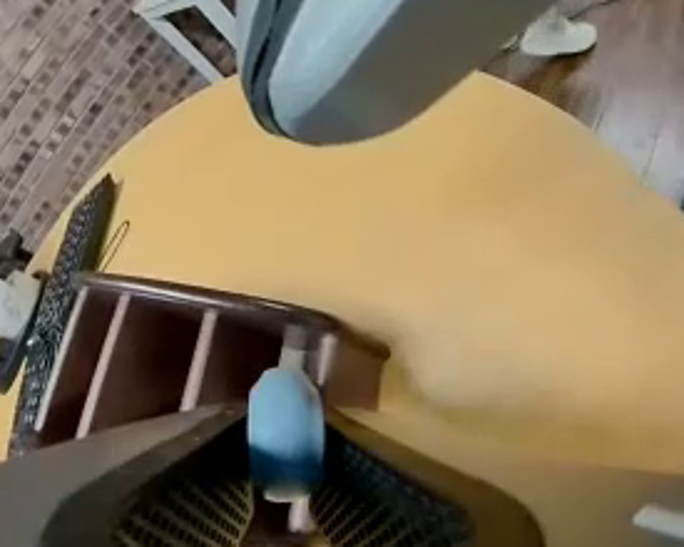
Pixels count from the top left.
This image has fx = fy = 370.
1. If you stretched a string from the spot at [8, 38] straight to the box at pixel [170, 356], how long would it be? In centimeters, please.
159.7 centimeters
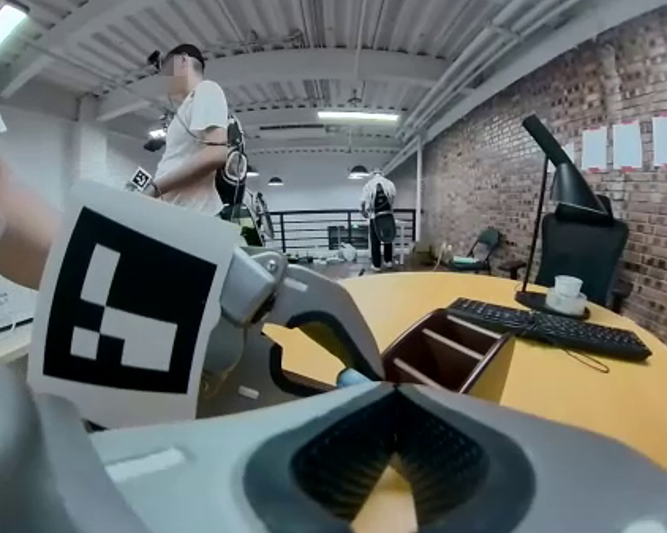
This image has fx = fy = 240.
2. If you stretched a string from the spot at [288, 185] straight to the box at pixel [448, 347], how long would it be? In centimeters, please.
528.2 centimeters
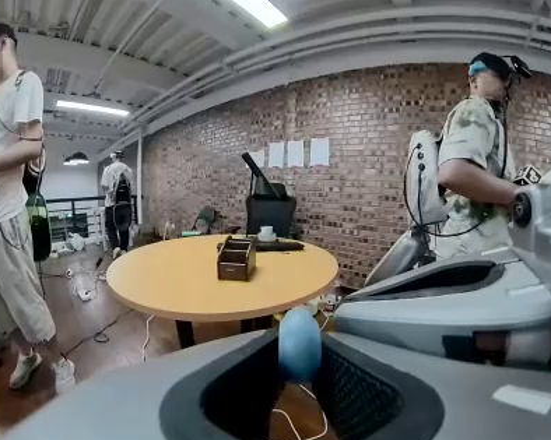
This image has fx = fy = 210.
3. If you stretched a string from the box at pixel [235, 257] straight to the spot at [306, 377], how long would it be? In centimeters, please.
65.9 centimeters
